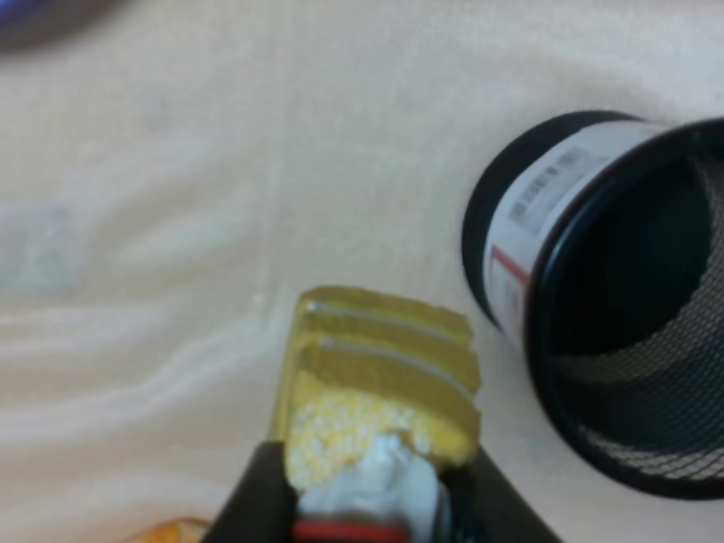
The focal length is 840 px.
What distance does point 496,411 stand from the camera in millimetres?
299

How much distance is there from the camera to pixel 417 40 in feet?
0.88

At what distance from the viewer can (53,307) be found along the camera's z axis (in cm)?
27.6

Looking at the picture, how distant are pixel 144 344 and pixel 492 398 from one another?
0.12 m

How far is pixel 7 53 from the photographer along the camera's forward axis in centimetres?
25.6

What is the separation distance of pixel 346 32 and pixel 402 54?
0.062 feet

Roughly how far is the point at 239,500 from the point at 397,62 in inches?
7.89

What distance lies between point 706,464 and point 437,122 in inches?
5.08

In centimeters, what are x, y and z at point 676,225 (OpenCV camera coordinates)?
(10.4, -1.5, 28.5)

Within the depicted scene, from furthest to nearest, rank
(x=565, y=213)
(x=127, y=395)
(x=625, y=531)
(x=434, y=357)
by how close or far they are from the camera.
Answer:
(x=625, y=531), (x=127, y=395), (x=565, y=213), (x=434, y=357)

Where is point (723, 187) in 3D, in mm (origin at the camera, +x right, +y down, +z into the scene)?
(111, -26, 267)

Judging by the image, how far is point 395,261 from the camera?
283 millimetres

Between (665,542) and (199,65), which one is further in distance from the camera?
(665,542)

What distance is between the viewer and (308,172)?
273mm

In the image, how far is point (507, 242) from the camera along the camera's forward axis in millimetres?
232

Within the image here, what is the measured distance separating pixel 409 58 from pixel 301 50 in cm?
3.4

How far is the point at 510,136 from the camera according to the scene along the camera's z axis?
0.908 feet

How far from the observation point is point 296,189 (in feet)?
0.90

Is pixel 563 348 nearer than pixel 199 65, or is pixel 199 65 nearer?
pixel 199 65

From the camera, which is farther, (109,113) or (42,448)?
(42,448)

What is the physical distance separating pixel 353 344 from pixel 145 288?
0.18 meters

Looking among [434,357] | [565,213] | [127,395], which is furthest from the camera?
[127,395]

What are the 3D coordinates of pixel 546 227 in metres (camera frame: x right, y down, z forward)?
(0.045, -0.011, 0.208)
